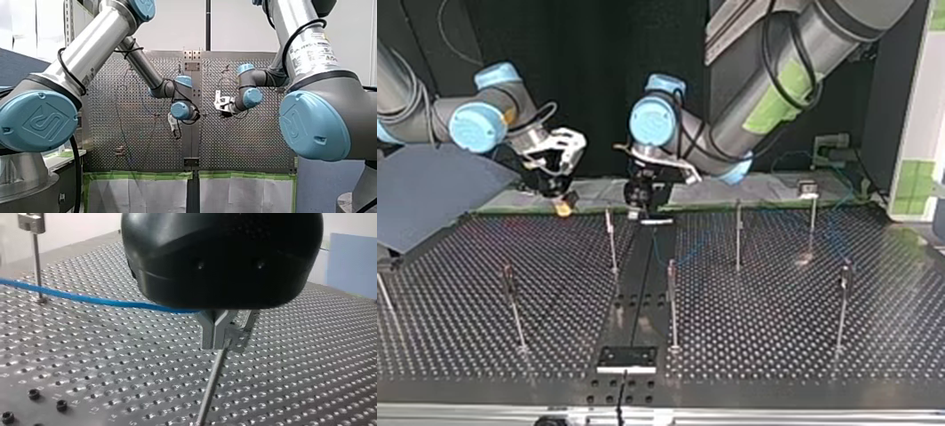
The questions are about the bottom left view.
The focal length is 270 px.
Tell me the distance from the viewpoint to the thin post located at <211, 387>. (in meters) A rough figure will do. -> about 0.24 m
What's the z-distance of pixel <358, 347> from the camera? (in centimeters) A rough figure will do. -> about 49 cm
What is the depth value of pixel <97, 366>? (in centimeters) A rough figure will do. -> about 32 cm
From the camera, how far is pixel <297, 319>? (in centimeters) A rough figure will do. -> about 54 cm
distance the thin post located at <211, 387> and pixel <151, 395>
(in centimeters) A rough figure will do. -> about 9 cm
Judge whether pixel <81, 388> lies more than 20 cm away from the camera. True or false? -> true
